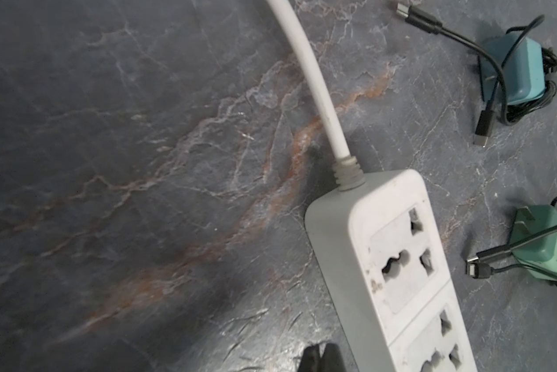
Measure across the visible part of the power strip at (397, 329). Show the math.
Physical size ~ 5.5 cm
Opposite edges: (350, 343), (460, 312)
Apparent size = sqrt((460 - 350)**2 + (343 - 312)**2) = 114 px
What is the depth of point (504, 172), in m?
0.234
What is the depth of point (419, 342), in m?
0.128
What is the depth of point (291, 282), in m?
0.127
